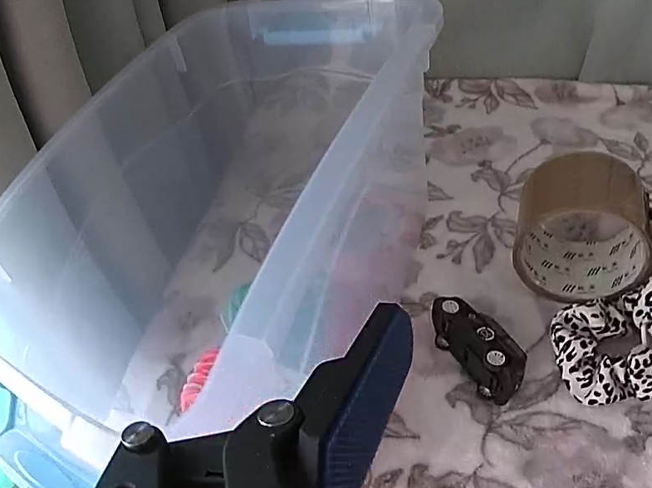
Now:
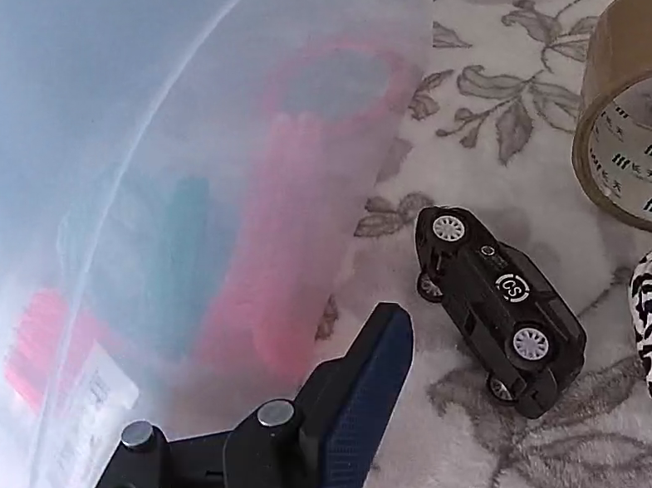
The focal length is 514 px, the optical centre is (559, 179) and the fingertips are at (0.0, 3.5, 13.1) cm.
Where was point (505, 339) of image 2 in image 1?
[482, 358]
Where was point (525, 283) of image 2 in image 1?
[492, 330]
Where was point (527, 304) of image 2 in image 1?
[494, 341]
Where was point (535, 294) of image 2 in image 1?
[497, 336]
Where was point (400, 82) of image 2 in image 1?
[411, 225]
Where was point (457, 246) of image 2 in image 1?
[455, 315]
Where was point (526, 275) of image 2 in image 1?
[493, 327]
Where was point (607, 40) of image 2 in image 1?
[527, 200]
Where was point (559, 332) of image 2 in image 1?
[511, 353]
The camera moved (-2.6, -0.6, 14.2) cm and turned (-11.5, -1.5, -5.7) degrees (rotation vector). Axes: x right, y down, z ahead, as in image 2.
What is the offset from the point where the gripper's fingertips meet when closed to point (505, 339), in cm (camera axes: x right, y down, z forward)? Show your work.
Match in image 1: (482, 358)
Lens distortion: too large to triangulate
Depth ≈ 13.8 cm
Right of the camera ≈ -1.5 cm
Down from the camera ≈ 4.5 cm
Offset = (right, down, depth) - fingertips = (-1.5, 4.5, 13.8) - (0.0, 3.5, 13.1) = (-1.5, 1.0, 0.7) cm
Between the fingers? maybe
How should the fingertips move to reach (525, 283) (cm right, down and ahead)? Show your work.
Match in image 1: (492, 330)
Lens distortion: too large to triangulate
Depth ≈ 14.7 cm
Right of the camera = (x - centre x) · depth / focal length = (525 - 559) · 14.7 / 514 = -1.0 cm
Down from the camera = (y - centre y) · depth / focal length = (283 - 179) · 14.7 / 514 = 3.0 cm
Offset = (right, down, depth) - fingertips = (-1.0, 3.0, 14.7) - (0.0, 3.5, 13.1) = (-1.0, -0.5, 1.6) cm
Between the fingers? no
